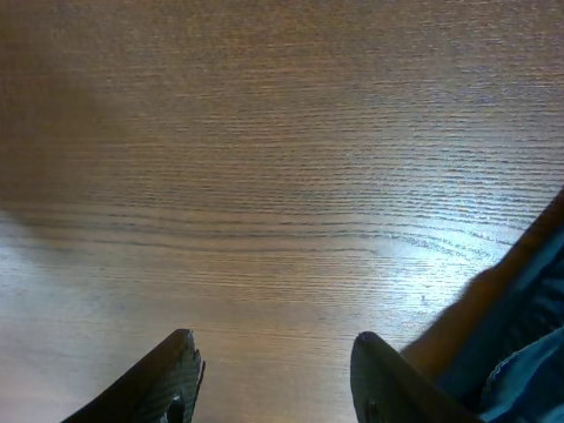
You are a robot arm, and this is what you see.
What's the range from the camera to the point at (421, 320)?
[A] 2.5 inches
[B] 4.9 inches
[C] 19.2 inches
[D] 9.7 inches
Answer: [D]
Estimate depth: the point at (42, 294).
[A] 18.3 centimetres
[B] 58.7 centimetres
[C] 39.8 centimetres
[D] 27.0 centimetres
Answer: [D]
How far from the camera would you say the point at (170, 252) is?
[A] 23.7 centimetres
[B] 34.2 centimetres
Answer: [A]
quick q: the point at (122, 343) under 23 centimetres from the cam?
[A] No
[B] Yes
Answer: [A]
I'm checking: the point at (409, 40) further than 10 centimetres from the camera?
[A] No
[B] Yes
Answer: [B]
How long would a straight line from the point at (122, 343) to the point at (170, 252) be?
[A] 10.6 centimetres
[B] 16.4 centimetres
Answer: [A]
